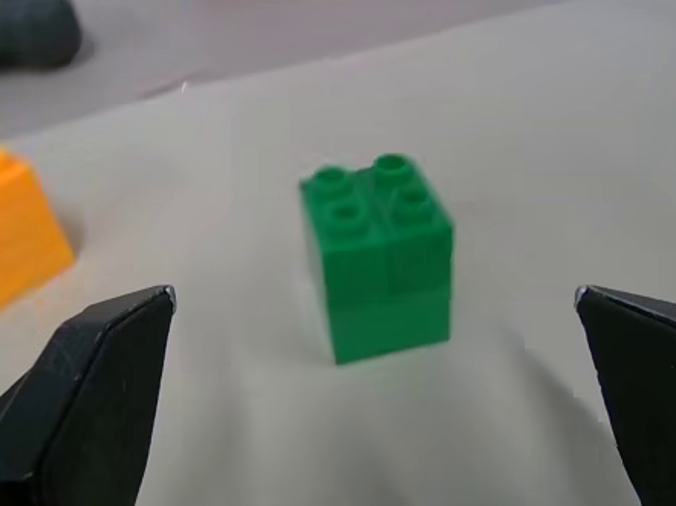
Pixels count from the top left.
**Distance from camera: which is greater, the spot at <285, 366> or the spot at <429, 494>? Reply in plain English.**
Of the spot at <285, 366> and the spot at <429, 494>, the one sitting further away is the spot at <285, 366>.

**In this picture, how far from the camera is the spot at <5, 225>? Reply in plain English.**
In camera coordinates, the spot at <5, 225> has a depth of 171 mm.

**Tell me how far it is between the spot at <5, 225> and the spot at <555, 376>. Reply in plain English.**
Between the spot at <5, 225> and the spot at <555, 376>, the distance is 153 mm.

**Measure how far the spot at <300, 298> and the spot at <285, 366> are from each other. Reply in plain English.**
The real-world distance between the spot at <300, 298> and the spot at <285, 366> is approximately 24 mm.

